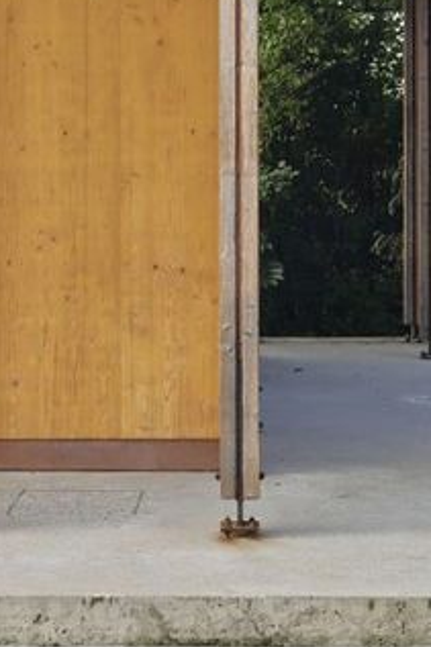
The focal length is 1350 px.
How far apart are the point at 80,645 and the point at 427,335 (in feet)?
19.7

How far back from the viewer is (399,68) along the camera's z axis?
1279 centimetres

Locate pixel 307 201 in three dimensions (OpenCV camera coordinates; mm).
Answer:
(905, -1207, 13293)

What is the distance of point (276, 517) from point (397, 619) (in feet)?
3.21

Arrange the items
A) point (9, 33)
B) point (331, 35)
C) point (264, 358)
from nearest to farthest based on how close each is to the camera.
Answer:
point (9, 33) < point (264, 358) < point (331, 35)

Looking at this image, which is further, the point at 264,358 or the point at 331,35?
the point at 331,35

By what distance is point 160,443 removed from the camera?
17.7 feet

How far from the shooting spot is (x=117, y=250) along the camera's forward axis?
17.6 ft

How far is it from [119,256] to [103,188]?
273 mm

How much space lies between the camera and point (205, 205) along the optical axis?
5307 mm

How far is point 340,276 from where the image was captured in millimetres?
13350

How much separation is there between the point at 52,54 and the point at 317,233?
27.1 ft

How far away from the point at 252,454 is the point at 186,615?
79 centimetres

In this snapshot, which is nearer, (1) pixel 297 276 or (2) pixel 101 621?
(2) pixel 101 621

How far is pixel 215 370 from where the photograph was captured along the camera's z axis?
5.32 meters

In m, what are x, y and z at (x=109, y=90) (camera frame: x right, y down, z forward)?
(-0.42, -0.91, 5.29)

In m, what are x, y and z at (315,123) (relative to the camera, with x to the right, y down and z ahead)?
(0.97, -1.93, 12.98)

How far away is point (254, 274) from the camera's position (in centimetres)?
430

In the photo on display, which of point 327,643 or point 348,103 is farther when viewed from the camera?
point 348,103

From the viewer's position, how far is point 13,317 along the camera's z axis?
5411 mm

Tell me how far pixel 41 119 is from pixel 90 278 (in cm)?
66

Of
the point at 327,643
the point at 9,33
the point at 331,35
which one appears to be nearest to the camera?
the point at 327,643

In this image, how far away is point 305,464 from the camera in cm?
558
